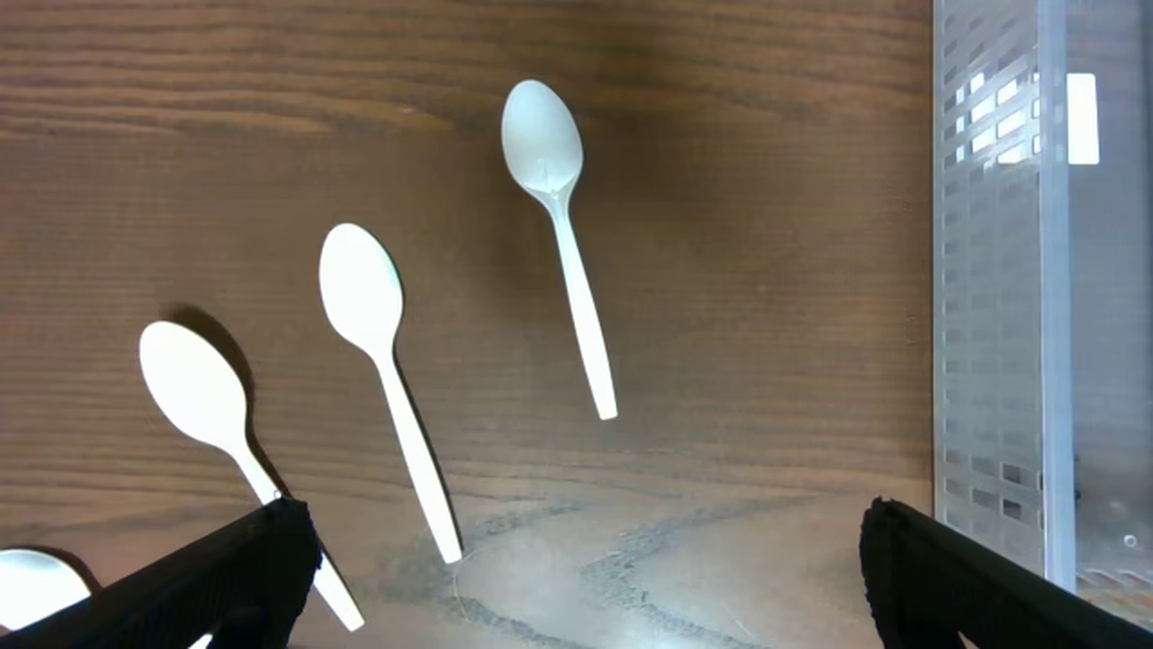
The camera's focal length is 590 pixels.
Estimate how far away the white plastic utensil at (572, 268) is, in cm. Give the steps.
Physical size ~ 16.7 cm
Edges: (526, 82), (609, 416)
Size in the image = sqrt((609 - 526)**2 + (416 - 82)**2) = 344 px
Depth = focal length * physical size / size in the image = 590 * 16.7 / 344 = 28.6 cm
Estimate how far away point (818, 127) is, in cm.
28.4
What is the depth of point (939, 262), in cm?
27.4
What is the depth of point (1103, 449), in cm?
27.1
